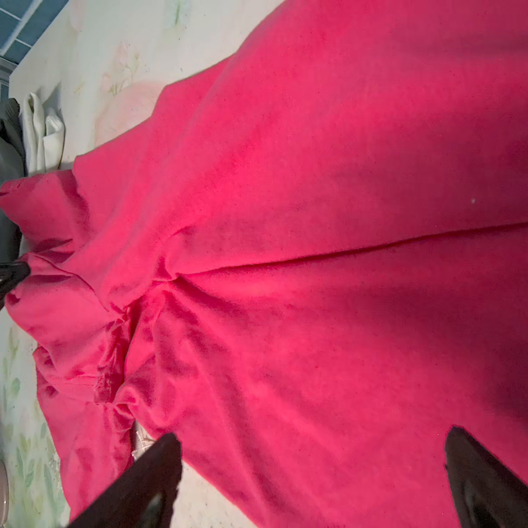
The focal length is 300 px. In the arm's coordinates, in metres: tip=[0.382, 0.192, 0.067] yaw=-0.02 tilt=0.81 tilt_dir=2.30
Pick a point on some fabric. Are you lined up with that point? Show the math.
Fabric: at (396, 235)
Going straight down, the gripper lands at: (367, 401)
Error right in the picture ≈ 0.018 m
Error up in the picture ≈ 0.067 m
Picture right, in the arm's axes = (cos(yaw), sin(yaw)) = (cos(-0.02), sin(-0.02)) = (1.000, -0.020)
Picture up, in the arm's axes = (-sin(yaw), cos(yaw)) = (0.020, 1.000)
Move = error right × picture right + error up × picture up = 0.018 × (1.000, -0.020) + 0.067 × (0.020, 1.000) = (0.019, 0.067) m
New position = tip + move = (0.382, 0.192) + (0.019, 0.067) = (0.401, 0.259) m
Length of the move = √(0.019² + 0.067²) = 0.070 m
Lined up (within 0.02 m)? 0.070 ≥ 0.02, so no
